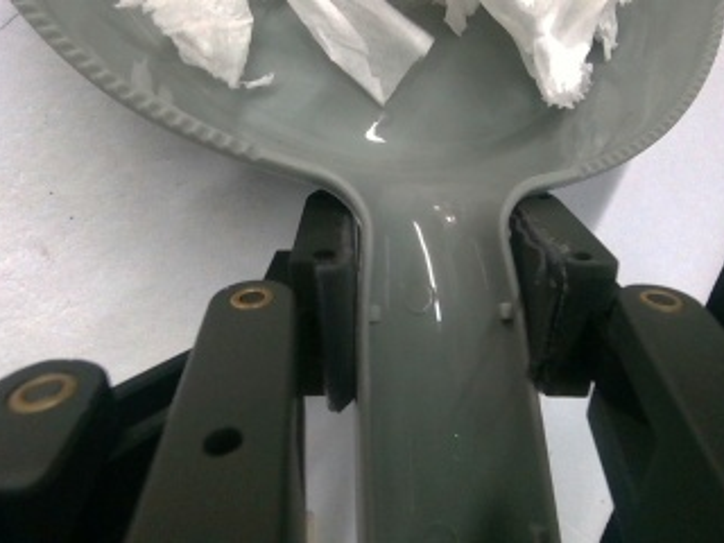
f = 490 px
Q: I want to know how far the spot at 14,105 is from the camera. Round it. Don't use digits.
A: Twelve centimetres
Q: Calculate the distance from the spot at 621,168 to the spot at 415,73. Round it. Don't use digits.
A: Seven centimetres
Q: Camera-to-spot at 523,259 range? Round it. Don't use digits.
A: Nine centimetres
Q: In terms of distance from the camera, does the spot at 541,299 exceed the spot at 415,73? Return a boolean.
A: False
Q: From the camera, how far is the spot at 546,73? Round it. Don't use digits.
A: Thirteen centimetres
